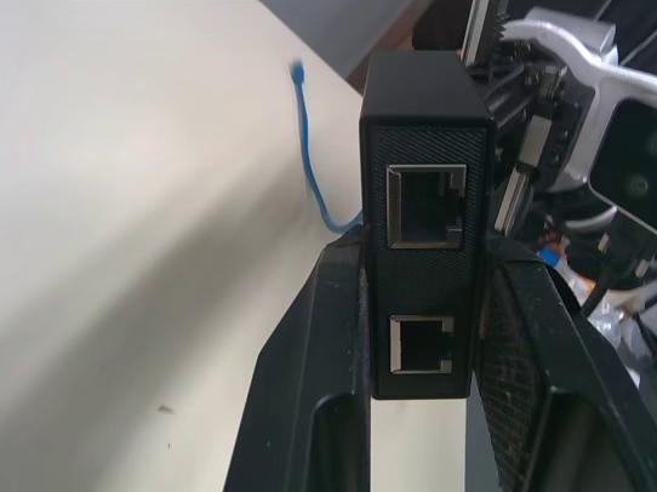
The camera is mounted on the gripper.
> I'd like the real length of the small black box at (x=424, y=125), please. A rough figure will do. Tell me briefly.
In real life, the small black box at (x=424, y=125) is about 3 inches long.
> Is the small black box at (x=424, y=125)'s width under 2 inches?
yes
